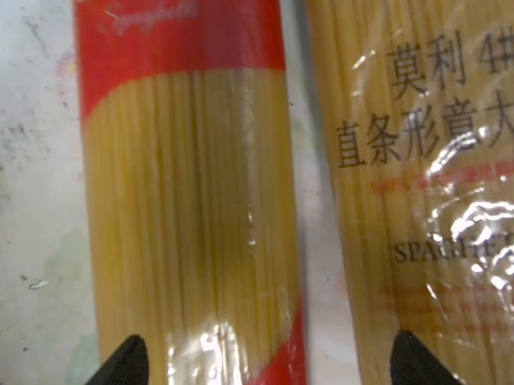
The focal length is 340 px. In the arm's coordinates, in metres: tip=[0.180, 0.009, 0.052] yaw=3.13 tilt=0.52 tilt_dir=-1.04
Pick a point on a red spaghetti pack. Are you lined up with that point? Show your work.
Red spaghetti pack: pixel (186, 156)
Spot straight below the gripper: (277, 313)
Offset right in the picture ≈ -0.030 m
Offset up in the picture ≈ 0.050 m
Picture right, in the arm's axes = (cos(yaw), sin(yaw)) = (cos(3.13), sin(3.13)) = (-1.000, 0.012)
Picture up, in the arm's axes = (-sin(yaw), cos(yaw)) = (-0.012, -1.000)
Move = offset right * picture right + offset up * picture up = -0.030 * (-1.000, 0.012) + 0.050 * (-0.012, -1.000) = (0.029, -0.050) m
Target = tip + move = (0.180, 0.009) + (0.029, -0.050) = (0.209, -0.041) m
Length of the move = sqrt(0.029^2 + (-0.050)^2) = 0.058 m
Lined up (within 0.02 m)? 0.058 >= 0.02, so no
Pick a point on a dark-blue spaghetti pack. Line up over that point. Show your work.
Dark-blue spaghetti pack: pixel (449, 104)
Spot straight below the gripper: (277, 313)
Offset right in the picture ≈ 0.051 m
Offset up in the picture ≈ 0.065 m
Picture right, in the arm's axes = (cos(yaw), sin(yaw)) = (cos(3.13), sin(3.13)) = (-1.000, 0.012)
Picture up, in the arm's axes = (-sin(yaw), cos(yaw)) = (-0.012, -1.000)
Move = offset right * picture right + offset up * picture up = 0.051 * (-1.000, 0.012) + 0.065 * (-0.012, -1.000) = (-0.052, -0.064) m
Target = tip + move = (0.180, 0.009) + (-0.052, -0.064) = (0.128, -0.055) m
Length of the move = sqrt((-0.052)^2 + (-0.064)^2) = 0.082 m
Lined up before the move (within 0.02 m)? 0.082 >= 0.02, so no
